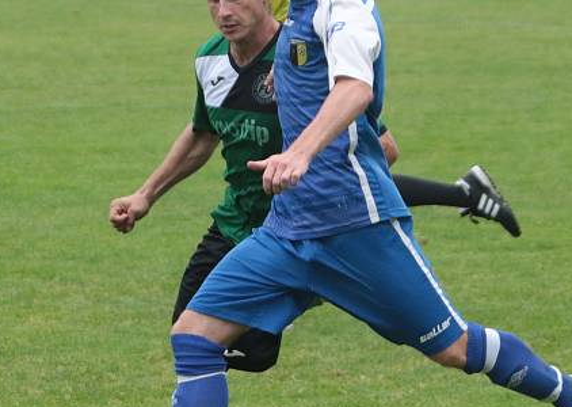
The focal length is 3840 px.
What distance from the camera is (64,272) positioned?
66.4 ft

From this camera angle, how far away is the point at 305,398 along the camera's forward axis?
15.2 m

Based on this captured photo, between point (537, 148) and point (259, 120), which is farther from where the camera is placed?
point (537, 148)

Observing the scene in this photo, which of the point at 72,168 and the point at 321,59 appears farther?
the point at 72,168

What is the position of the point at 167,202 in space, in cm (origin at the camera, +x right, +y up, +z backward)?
(-76, 0, -2446)

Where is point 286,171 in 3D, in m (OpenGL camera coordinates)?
(0.00, 0.08, -10.11)

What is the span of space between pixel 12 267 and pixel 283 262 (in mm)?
9152

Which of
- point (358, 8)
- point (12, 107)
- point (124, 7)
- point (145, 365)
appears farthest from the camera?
point (124, 7)

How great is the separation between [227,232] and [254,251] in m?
1.62

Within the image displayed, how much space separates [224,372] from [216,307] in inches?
9.0

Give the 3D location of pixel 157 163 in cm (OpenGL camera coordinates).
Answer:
(-92, 29, -2749)

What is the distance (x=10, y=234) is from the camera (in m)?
22.3

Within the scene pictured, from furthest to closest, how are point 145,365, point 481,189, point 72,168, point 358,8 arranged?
1. point 72,168
2. point 481,189
3. point 145,365
4. point 358,8

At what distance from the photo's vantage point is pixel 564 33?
43433 millimetres

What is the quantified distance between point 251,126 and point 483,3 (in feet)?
127

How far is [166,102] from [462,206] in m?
14.5

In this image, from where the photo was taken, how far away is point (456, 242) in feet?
71.8

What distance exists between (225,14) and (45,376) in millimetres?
3972

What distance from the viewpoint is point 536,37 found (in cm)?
4278

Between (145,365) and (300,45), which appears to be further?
(145,365)

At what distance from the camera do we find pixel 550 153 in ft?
90.6

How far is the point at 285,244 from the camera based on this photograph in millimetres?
11408

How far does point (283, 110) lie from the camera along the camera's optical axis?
37.7 ft
